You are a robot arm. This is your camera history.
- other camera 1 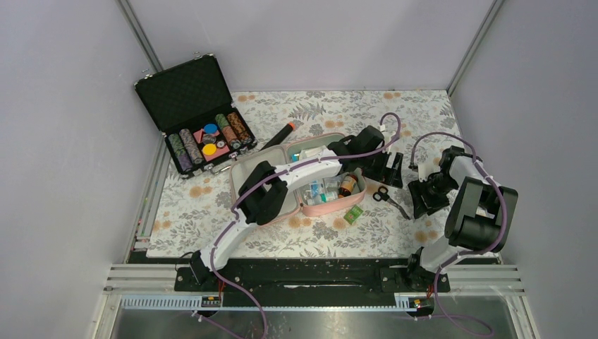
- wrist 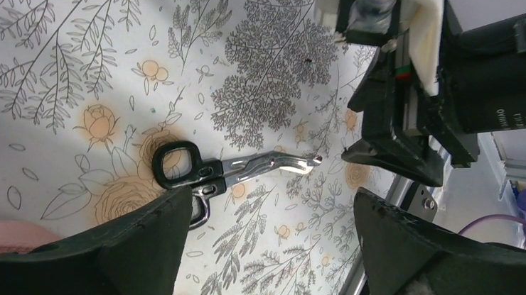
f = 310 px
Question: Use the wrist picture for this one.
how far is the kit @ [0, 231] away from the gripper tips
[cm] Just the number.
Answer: 13.9

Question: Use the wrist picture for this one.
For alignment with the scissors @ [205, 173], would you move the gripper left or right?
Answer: left

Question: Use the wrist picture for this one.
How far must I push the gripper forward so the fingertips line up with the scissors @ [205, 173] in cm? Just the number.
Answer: 4.5

